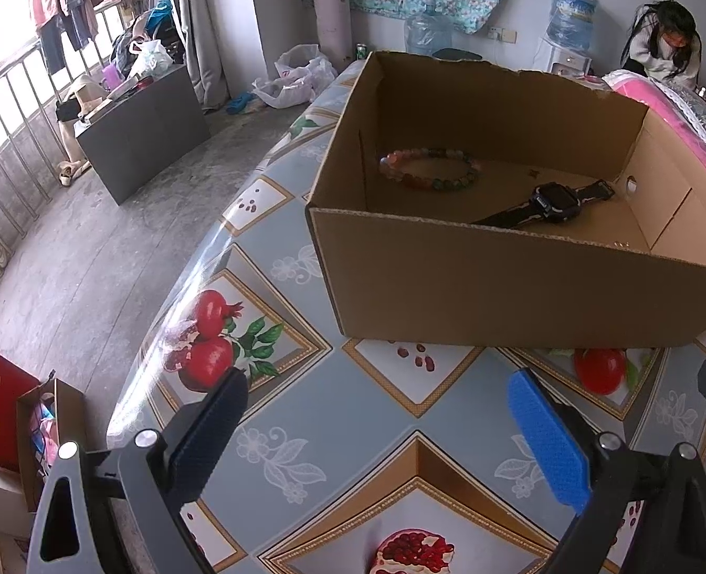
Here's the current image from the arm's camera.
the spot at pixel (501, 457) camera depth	153 mm.
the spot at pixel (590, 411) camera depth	156 mm.
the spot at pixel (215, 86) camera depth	1362 mm.
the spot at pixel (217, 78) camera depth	1332 mm.
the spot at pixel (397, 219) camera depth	109 mm.
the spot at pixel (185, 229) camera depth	961 mm.
